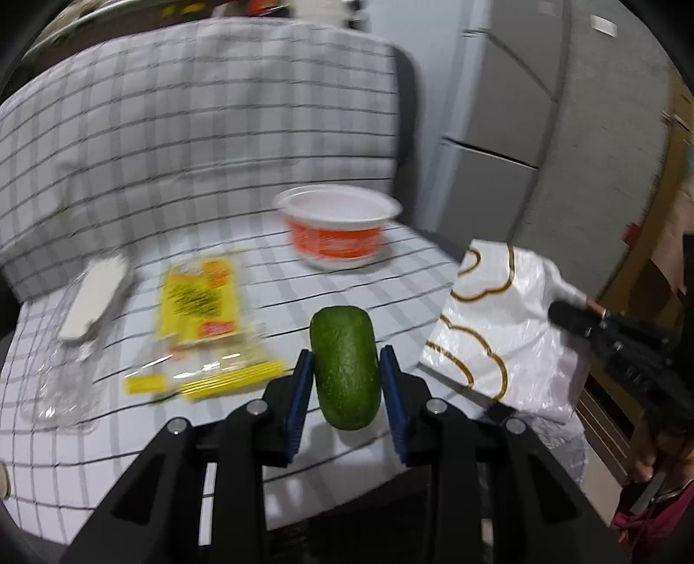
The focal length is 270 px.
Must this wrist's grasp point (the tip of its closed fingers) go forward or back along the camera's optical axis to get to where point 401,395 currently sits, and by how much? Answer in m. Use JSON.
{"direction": "back", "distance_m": 0.046}

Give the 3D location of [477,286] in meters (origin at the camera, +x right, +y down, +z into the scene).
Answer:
(0.108, -0.005, 0.200)

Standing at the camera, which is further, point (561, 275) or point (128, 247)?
point (561, 275)

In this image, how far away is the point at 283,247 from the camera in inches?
13.97

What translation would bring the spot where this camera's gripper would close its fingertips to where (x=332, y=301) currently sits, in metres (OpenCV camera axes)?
(-0.014, -0.026, 0.147)

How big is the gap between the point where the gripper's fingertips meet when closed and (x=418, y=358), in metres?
0.121

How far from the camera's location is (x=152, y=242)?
0.960 feet

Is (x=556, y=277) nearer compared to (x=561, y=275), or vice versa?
(x=556, y=277)

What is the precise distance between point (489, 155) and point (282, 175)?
18.66 inches

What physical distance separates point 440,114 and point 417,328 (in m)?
0.470

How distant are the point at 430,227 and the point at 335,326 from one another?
0.525 m

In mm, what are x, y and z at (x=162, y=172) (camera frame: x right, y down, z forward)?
(-230, -152, 252)

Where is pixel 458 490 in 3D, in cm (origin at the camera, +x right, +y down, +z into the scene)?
(2.6, 4.5, 4.4)

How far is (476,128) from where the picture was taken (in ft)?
1.390

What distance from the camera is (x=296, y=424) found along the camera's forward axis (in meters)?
0.078

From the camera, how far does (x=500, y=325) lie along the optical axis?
185 millimetres

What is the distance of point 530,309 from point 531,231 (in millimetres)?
919

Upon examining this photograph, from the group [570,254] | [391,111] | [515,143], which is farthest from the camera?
[570,254]

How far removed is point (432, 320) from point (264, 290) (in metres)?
0.180

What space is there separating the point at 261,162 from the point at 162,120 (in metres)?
0.155

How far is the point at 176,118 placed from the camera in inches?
8.85

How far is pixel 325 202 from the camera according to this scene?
0.370 m

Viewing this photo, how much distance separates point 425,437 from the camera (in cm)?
6.8

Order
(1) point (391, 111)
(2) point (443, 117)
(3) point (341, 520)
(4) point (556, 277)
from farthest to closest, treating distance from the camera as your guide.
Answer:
(2) point (443, 117), (1) point (391, 111), (4) point (556, 277), (3) point (341, 520)

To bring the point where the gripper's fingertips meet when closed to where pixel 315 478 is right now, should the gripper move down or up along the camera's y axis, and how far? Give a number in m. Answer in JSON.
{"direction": "down", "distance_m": 0.083}

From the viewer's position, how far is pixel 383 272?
333 millimetres

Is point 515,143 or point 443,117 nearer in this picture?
point 443,117
